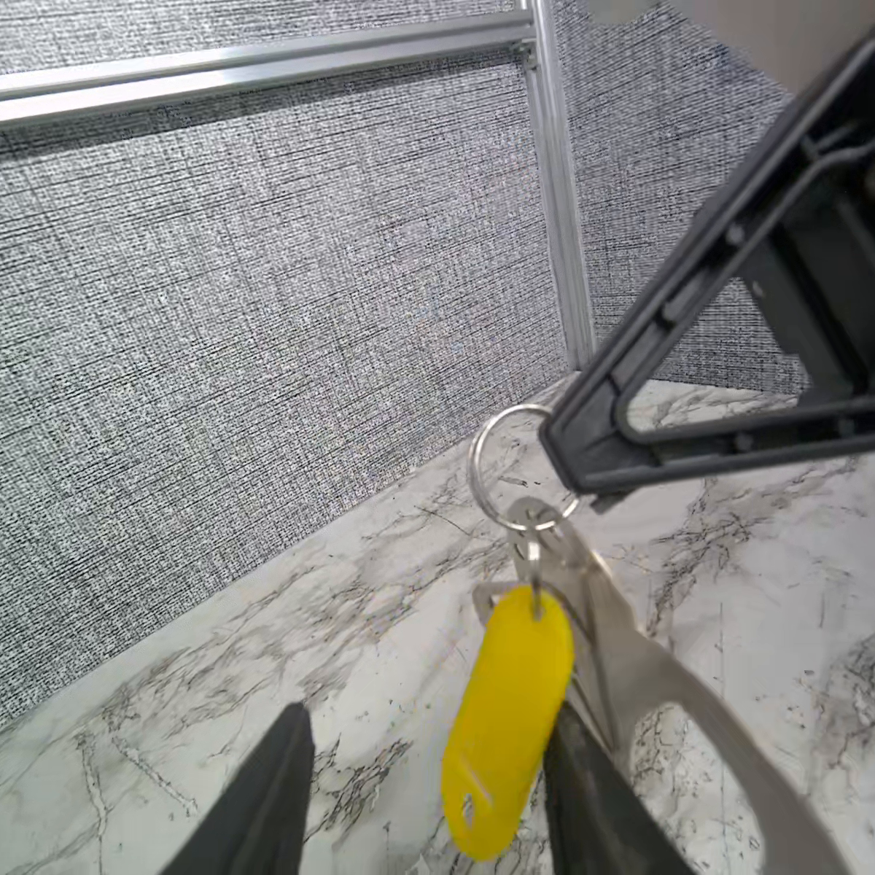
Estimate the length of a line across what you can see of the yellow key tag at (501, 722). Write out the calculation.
Real span ~ 1.6 cm
Opposite edges: (460, 708), (548, 738)
Span in the image = sqrt((548 - 460)**2 + (738 - 708)**2) = 93 px
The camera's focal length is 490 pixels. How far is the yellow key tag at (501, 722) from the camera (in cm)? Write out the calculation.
Depth = focal length * real span / span in the image = 490 * 1.6 / 93 = 8.4 cm
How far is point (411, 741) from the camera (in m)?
0.336
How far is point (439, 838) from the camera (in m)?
0.280
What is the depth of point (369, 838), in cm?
29.1
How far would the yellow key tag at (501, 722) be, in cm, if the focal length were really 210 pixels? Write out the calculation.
Depth = focal length * real span / span in the image = 210 * 1.6 / 93 = 3.6 cm
